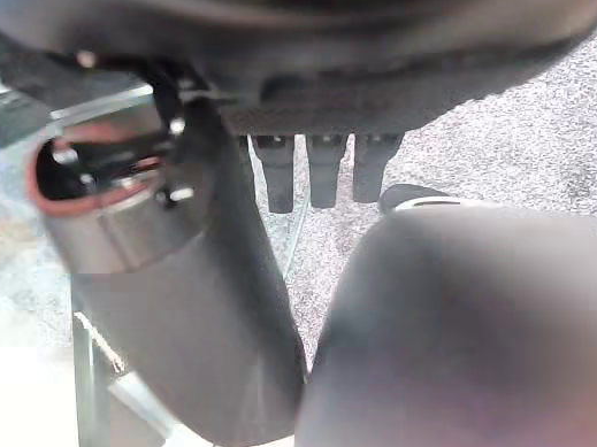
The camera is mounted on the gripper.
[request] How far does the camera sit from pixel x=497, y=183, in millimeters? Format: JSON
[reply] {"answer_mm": 556}
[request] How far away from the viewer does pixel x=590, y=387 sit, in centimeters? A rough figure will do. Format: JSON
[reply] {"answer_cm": 8}
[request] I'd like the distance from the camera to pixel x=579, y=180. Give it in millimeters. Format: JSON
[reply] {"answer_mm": 524}
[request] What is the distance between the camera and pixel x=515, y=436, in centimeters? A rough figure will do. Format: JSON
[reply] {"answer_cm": 7}
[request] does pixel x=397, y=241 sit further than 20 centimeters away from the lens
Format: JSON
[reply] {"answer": false}
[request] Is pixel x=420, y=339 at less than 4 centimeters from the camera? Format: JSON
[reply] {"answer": false}
